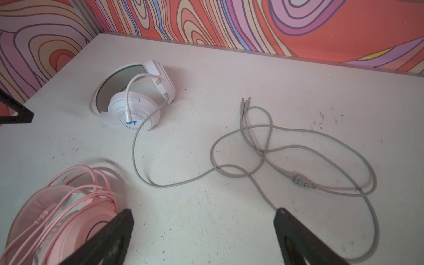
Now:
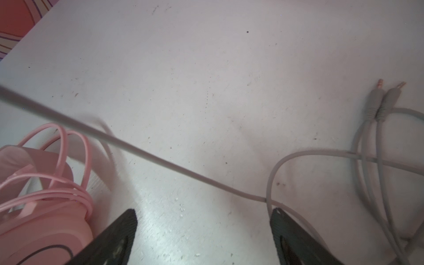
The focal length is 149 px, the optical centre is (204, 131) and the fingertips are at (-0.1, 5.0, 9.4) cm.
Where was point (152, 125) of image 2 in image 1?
[143, 149]
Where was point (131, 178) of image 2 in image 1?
[137, 182]
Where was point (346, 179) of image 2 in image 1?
[241, 139]
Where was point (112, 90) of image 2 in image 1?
[108, 138]
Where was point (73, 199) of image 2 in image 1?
[108, 196]
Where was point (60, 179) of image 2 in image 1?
[98, 186]
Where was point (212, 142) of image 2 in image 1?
[181, 145]
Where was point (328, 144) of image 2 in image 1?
[232, 128]
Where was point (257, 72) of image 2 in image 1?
[195, 107]
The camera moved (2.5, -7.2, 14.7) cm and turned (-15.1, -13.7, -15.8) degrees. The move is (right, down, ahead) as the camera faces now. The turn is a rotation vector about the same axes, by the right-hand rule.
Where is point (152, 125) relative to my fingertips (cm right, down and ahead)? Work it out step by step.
Match in image 1: (143, 149)
Lens distortion: small
With the camera's turn undone = (143, 149) rotated by (15.1, 13.7, 15.8) degrees = (184, 98)
Disparity in x = 184 - 152 = 32 px
Pixels from centre = 184 - 204 = -20 px
Depth = (focal length * move right - pixels from centre * move ahead) / disparity = (149 * 2.5 - (-20) * 14.7) / 32 = (372.5 - (-294)) / 32 = 666.5 / 32 = 20.8 cm
Right of the camera = (x - centre x) * depth / focal length = (152 - 204) * 20.8 / 149 = -7.3 cm
Down from the camera = (y - centre y) * depth / focal length = (125 - 131) * 20.8 / 149 = -0.8 cm
From the fingertips = (right, down, depth) - fingertips = (-7.3, -0.8, 20.8) - (-0.1, 5.0, 9.4) = (-7.2, -5.8, 11.4) cm
If I closed now, would that point be between the fingertips? no
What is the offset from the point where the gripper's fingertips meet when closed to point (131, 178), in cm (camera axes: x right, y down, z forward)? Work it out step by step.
Match in image 1: (137, 182)
Lens distortion: small
With the camera's turn undone = (137, 182) rotated by (15.1, 13.7, 15.8) degrees = (173, 126)
Disparity in y = 126 - 178 = -52 px
Pixels from centre = 126 - 131 = -5 px
Depth = (focal length * move down - pixels from centre * move ahead) / disparity = (149 * (-7.2) - (-5) * 14.7) / (-52) = (-1072.8 - (-73.5)) / (-52) = -999.3 / (-52) = 19.2 cm
Right of the camera ~ -9.4 cm
Down from the camera ~ 5.6 cm
From the fingertips = (right, down, depth) - fingertips = (-9.4, 5.6, 19.2) - (-0.1, 5.0, 9.4) = (-9.3, 0.6, 9.8) cm
If I closed now, would that point be between the fingertips? no
